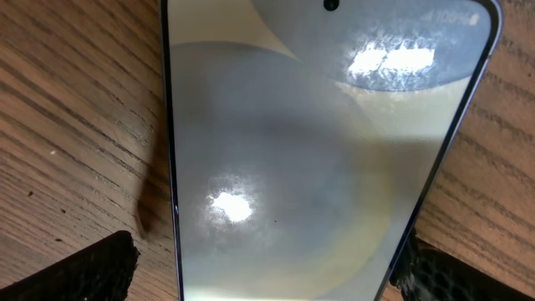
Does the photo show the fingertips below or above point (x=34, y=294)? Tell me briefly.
The fingertips appear above point (x=34, y=294) in the photo.
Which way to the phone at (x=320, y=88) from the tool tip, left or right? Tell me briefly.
The phone at (x=320, y=88) lies to the gripper's right.
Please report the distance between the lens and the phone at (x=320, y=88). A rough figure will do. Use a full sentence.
In this image, the depth of the phone at (x=320, y=88) is roughly 7cm.
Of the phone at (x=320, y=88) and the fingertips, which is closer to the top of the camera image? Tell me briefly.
The phone at (x=320, y=88) is nearer the top of the camera image than the fingertips.
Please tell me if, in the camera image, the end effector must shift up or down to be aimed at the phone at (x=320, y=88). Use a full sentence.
For the fingers to point right at the phone at (x=320, y=88), the wrist-cam view says move up.
